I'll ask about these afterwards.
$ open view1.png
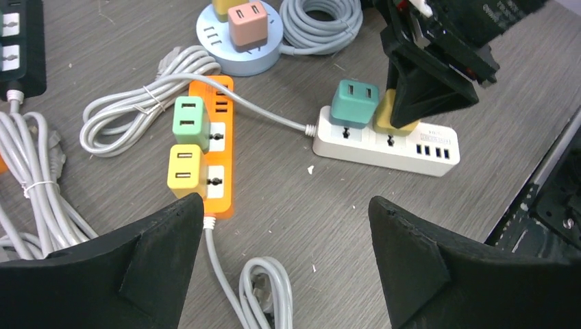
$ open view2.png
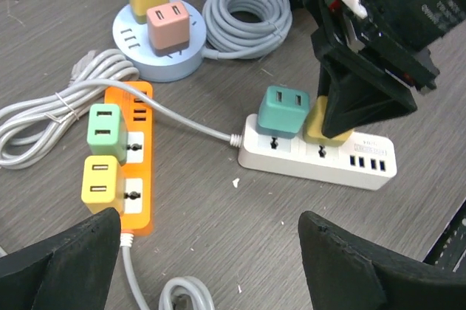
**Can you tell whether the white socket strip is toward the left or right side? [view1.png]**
right

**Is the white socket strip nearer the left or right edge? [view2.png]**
right

